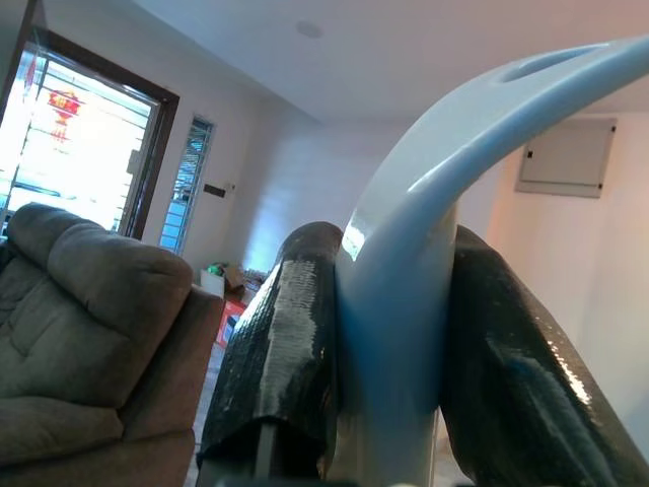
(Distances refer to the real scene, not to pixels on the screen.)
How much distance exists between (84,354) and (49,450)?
0.194m

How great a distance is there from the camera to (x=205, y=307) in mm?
1042

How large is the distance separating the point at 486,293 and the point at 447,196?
1.7 centimetres

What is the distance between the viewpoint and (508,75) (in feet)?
0.224

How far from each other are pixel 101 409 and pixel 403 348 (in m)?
1.060

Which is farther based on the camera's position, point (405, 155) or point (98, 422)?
point (98, 422)

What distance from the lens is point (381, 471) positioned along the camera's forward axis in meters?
0.077

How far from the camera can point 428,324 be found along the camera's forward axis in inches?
2.60

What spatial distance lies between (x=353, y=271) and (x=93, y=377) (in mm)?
1047

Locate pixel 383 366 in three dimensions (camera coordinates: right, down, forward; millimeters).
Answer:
(10, 22, 68)

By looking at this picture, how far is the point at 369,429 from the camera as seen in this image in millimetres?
73

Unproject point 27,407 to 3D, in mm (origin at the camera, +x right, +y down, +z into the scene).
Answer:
(-633, 367, 883)

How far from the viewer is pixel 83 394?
2.998 feet

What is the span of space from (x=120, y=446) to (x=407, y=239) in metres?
1.092

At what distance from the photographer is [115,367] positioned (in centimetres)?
93.0

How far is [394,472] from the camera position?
0.077 meters

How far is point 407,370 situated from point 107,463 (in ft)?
3.549

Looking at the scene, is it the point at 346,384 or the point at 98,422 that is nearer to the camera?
the point at 346,384

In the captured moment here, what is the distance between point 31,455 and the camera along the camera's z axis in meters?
0.832

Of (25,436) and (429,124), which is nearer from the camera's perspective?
(429,124)

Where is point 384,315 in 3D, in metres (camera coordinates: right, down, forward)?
(0.010, 0.012, 0.064)
